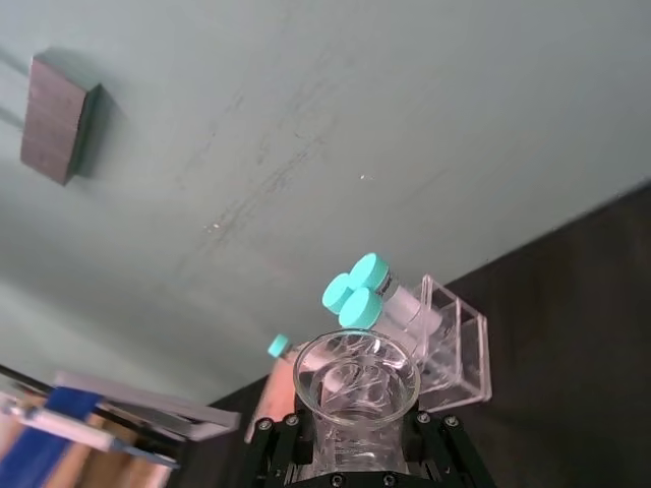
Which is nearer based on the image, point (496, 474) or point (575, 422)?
point (575, 422)

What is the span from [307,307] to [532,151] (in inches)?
24.08

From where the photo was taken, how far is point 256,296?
100.8cm

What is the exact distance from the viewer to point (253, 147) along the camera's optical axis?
695mm

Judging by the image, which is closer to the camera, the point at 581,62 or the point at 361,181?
the point at 581,62

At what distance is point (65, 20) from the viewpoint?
60.6 centimetres

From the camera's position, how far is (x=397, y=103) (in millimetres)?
586

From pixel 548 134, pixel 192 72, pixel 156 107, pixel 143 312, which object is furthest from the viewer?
pixel 143 312

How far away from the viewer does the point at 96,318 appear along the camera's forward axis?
4.259 feet

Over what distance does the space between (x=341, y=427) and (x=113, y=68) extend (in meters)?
0.713

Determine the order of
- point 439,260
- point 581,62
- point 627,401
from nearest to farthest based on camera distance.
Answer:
point 627,401, point 581,62, point 439,260

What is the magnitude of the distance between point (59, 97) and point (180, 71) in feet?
0.775

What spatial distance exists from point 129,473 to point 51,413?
4.719 ft

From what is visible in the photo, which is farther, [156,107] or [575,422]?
[156,107]

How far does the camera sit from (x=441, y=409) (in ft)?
1.097

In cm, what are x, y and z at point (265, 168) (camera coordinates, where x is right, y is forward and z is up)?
(-10.6, 71.9, 13.8)

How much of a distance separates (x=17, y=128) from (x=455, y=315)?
0.896 m

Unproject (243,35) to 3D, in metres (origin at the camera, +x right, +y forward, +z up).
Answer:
(-0.115, 0.565, 0.298)

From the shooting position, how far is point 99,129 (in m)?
0.742

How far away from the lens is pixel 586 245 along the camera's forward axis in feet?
1.016

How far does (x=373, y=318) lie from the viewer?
28.2 centimetres

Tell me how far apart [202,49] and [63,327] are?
124.7cm

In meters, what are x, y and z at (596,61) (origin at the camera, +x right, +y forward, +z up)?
(0.339, 0.495, 0.229)
